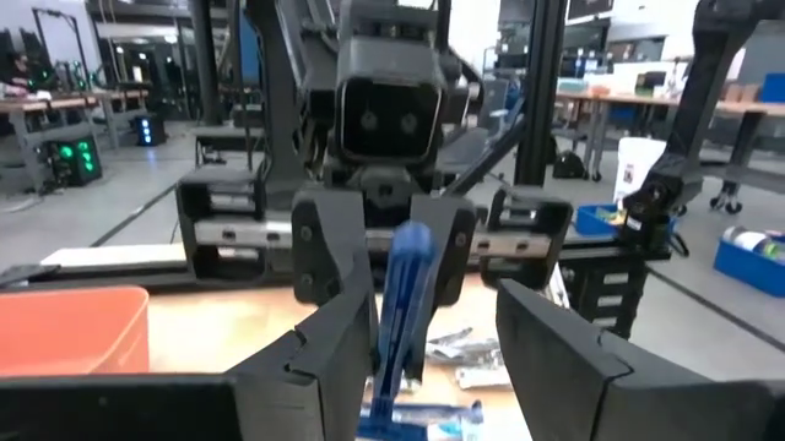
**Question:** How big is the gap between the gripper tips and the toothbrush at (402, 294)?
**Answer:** Around 0.5 inches

